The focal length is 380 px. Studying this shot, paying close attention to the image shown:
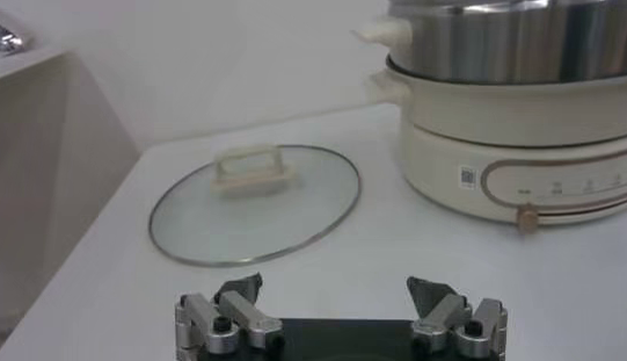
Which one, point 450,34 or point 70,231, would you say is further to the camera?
point 70,231

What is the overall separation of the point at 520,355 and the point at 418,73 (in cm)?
25.0

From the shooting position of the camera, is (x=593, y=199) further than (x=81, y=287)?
No

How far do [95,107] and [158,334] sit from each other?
20.80 inches

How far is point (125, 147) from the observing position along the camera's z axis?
29.57 inches

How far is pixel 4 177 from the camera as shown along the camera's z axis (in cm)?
75.7

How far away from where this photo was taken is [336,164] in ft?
1.790

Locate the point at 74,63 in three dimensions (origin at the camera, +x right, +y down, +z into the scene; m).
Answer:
(-0.412, -0.202, 0.668)

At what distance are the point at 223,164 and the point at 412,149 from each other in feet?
0.804

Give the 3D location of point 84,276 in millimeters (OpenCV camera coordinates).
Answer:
(-255, 107, 425)

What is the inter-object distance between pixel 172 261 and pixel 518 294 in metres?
0.344

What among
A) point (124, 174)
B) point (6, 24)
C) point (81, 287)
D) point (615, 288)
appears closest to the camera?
point (615, 288)

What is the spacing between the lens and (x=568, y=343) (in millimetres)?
264

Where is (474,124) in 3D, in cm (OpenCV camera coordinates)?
(14.4, -5.0, 33.8)

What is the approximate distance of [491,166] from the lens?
1.140 ft

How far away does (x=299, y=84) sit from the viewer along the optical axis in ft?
2.333

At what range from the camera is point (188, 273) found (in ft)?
1.307

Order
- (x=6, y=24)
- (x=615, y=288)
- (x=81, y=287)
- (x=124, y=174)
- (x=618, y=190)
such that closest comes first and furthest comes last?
(x=615, y=288)
(x=618, y=190)
(x=81, y=287)
(x=6, y=24)
(x=124, y=174)

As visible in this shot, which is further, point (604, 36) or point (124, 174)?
point (124, 174)

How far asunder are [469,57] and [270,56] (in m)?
0.443

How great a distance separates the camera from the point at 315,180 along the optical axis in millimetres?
517

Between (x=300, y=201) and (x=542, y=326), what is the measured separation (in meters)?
0.289

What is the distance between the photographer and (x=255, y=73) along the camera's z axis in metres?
0.697
